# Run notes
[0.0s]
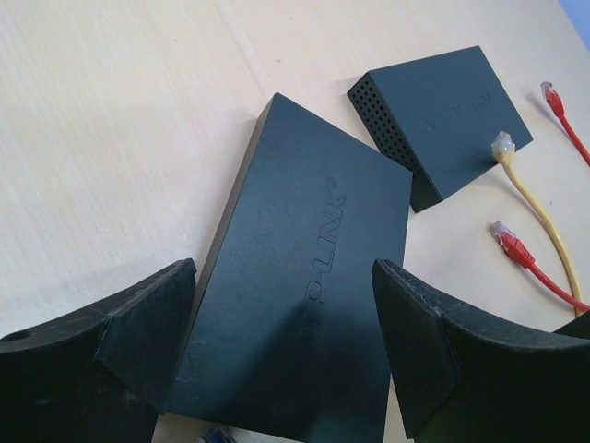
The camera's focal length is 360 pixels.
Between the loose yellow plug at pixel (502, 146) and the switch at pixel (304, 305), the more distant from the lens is the loose yellow plug.
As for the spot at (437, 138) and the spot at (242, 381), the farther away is the spot at (437, 138).
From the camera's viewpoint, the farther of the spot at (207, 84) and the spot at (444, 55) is the spot at (444, 55).
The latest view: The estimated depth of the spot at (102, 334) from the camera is 79 mm.
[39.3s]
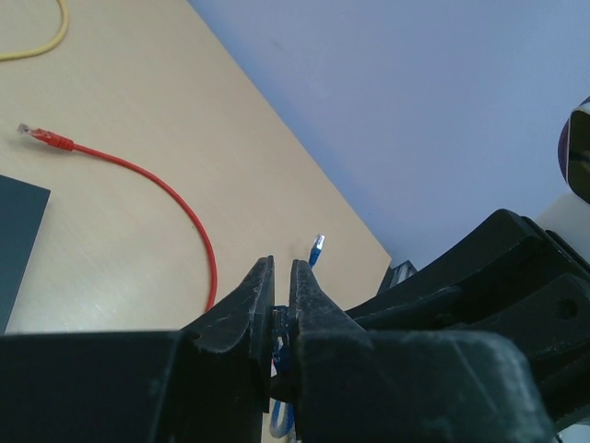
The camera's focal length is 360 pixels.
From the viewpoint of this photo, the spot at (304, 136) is 702 mm away.
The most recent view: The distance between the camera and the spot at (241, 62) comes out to 699 mm.
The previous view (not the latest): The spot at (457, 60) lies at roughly 298 mm from the camera.
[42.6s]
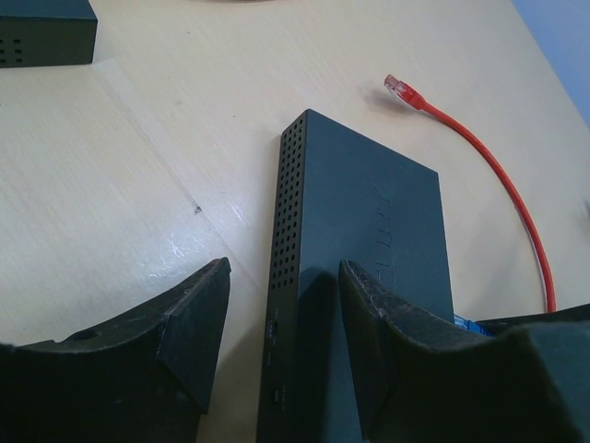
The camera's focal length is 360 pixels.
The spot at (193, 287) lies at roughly 109 mm from the camera.
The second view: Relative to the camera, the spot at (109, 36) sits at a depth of 472 mm.
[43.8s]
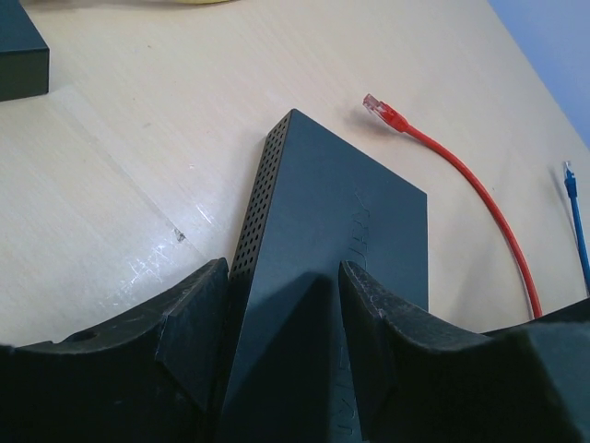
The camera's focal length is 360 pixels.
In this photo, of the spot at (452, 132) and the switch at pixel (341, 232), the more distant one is the spot at (452, 132).
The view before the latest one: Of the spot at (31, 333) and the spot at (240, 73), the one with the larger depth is the spot at (240, 73).
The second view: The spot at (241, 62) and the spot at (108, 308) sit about 559 mm from each other.
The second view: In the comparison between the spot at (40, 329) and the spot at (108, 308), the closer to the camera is the spot at (40, 329).
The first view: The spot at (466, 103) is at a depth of 286 mm.
